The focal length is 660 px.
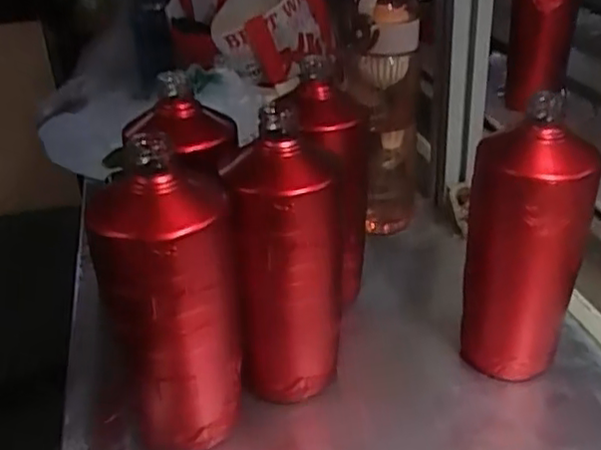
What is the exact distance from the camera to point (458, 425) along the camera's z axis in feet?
1.50

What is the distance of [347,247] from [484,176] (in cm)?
12.0

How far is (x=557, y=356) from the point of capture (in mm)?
496

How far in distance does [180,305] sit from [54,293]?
1.22 m

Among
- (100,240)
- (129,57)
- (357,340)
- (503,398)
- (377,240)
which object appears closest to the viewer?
(100,240)

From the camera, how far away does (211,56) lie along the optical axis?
0.80m

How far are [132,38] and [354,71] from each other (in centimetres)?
36.1

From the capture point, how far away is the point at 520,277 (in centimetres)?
44.4

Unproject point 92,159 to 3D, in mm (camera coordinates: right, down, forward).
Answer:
(-249, -78, 802)

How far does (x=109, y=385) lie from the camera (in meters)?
0.48

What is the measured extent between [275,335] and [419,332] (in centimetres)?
15.2

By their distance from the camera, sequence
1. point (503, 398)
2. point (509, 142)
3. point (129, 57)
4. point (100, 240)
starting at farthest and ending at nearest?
1. point (129, 57)
2. point (503, 398)
3. point (509, 142)
4. point (100, 240)

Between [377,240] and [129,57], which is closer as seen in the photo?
[377,240]

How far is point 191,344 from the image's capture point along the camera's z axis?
1.277 feet

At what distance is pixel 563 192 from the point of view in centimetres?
40.1

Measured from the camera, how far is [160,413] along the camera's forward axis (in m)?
0.42

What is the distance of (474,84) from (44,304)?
1.15m

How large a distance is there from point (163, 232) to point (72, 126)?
1.899ft

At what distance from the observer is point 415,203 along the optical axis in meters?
0.73

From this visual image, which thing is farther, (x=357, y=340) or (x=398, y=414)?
(x=357, y=340)

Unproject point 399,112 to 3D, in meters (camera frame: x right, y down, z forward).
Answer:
(0.109, -0.124, 0.723)

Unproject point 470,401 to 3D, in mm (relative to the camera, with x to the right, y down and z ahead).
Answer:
(125, 130, 477)

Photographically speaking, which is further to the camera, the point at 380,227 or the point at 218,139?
the point at 380,227
